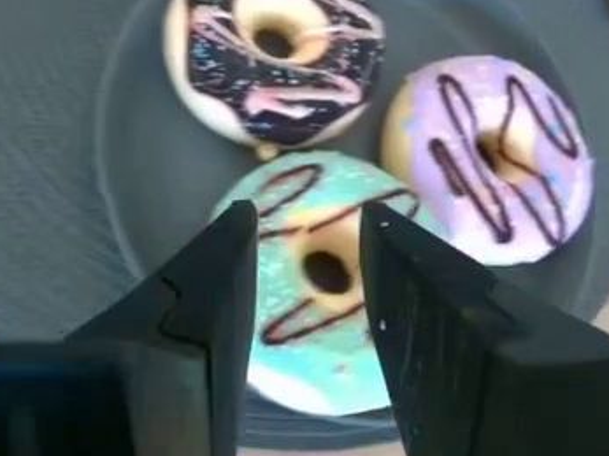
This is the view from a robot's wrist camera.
Prompt: how much to nudge the hand left or right for the green donut near (316, 288)
Give it in mm. Positive means right.
Response: 7

Prompt: How much up-down offset separates the green donut near (316, 288) from the TCP's approach line in the tool frame? Give it in mm. Positive means down.
Response: 45

Prompt: Give the depth of the green donut near (316, 288) relative to the camera. Give it in mm.
Response: 170

